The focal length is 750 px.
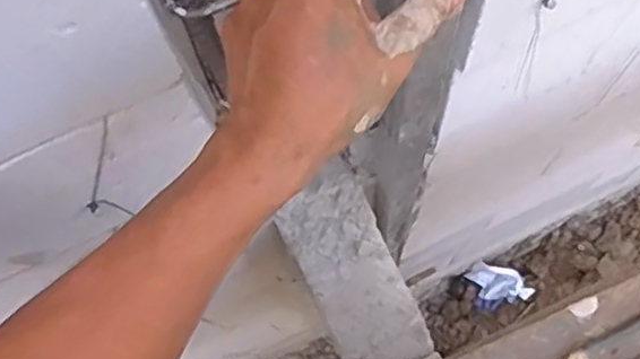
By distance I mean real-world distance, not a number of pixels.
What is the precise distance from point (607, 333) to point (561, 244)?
5.694ft

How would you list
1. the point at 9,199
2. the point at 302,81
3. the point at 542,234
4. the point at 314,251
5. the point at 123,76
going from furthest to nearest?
the point at 542,234 → the point at 314,251 → the point at 9,199 → the point at 123,76 → the point at 302,81

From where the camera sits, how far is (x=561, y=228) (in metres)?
2.293

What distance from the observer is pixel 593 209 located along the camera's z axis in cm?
227.3

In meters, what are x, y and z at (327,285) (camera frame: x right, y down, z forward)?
(0.009, 0.115, 0.807)

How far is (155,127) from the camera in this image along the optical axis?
19.81 inches

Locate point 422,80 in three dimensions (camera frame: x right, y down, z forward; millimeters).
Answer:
(70, -67, 506)

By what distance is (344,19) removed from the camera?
1.153 feet

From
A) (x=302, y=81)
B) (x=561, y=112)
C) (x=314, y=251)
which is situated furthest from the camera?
(x=561, y=112)

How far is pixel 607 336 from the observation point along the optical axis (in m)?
0.635

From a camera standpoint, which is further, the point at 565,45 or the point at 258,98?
the point at 565,45

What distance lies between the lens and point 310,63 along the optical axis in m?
0.347

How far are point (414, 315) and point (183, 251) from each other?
1.653 feet

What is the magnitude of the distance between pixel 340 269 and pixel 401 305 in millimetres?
77

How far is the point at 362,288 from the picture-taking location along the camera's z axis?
80.1 cm

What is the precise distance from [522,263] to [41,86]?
2092 mm

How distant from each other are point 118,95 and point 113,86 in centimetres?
1.8

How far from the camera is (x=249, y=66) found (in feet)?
1.199

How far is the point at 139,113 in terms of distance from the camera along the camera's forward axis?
48.0 cm

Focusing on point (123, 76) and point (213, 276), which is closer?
point (213, 276)

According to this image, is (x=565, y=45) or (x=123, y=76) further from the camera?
(x=565, y=45)

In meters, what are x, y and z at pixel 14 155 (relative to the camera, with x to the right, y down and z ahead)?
(-0.180, -0.014, 0.450)

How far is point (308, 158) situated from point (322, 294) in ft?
1.548
